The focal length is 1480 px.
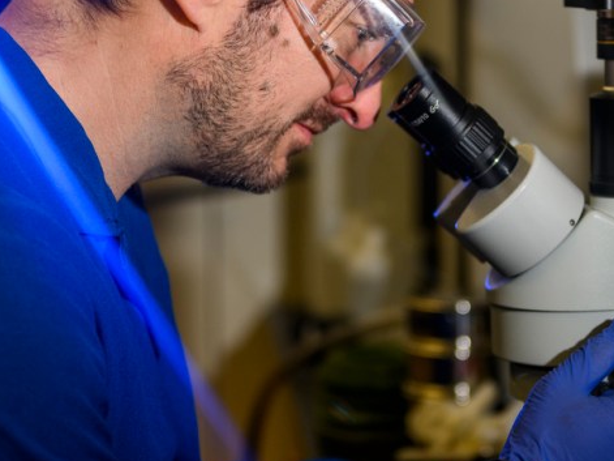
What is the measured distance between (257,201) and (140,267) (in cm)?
156

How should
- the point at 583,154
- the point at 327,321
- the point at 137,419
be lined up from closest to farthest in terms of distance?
the point at 137,419 → the point at 583,154 → the point at 327,321

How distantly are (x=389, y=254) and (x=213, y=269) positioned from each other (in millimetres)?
580

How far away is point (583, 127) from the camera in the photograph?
1741 millimetres

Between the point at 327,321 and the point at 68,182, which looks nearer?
the point at 68,182

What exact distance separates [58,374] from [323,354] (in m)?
1.28

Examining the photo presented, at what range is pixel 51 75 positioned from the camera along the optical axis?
1156mm

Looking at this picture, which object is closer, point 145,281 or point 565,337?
point 565,337

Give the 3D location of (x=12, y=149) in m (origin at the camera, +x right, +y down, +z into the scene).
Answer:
(-0.20, -0.06, 1.02)

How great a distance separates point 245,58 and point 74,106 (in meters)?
0.14

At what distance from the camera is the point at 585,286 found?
105cm

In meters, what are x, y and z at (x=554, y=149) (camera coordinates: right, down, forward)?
(0.30, -0.10, 1.77)

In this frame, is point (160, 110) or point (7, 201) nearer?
point (7, 201)

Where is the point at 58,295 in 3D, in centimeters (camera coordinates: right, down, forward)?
(-16, 4, 96)

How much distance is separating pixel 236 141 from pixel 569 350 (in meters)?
0.32

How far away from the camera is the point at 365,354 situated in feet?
6.29

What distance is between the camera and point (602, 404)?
1037 millimetres

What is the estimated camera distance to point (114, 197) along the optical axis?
1.17 meters

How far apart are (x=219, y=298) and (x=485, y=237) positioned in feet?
6.33

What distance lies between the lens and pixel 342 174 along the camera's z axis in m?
2.70

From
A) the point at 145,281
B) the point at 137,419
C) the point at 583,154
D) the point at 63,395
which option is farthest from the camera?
the point at 583,154

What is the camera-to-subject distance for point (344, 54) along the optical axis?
1.18 meters

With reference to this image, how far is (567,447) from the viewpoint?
1.04 meters
